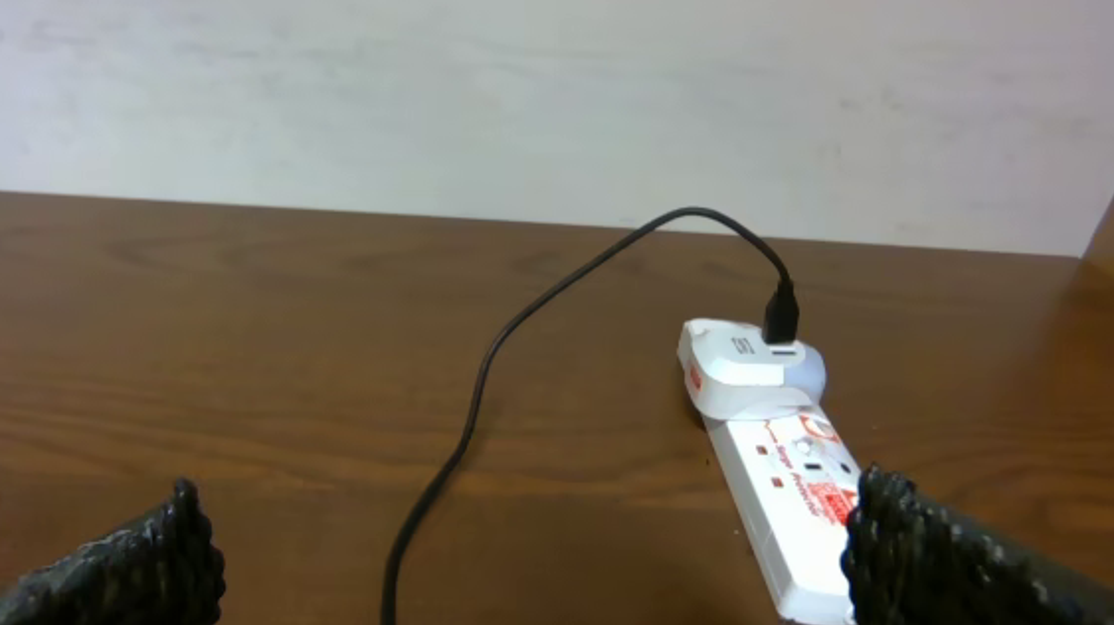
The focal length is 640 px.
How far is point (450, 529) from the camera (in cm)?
29.8
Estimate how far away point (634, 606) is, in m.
0.268
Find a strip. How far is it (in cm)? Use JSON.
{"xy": [792, 481], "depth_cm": 30.1}
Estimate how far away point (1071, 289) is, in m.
0.556
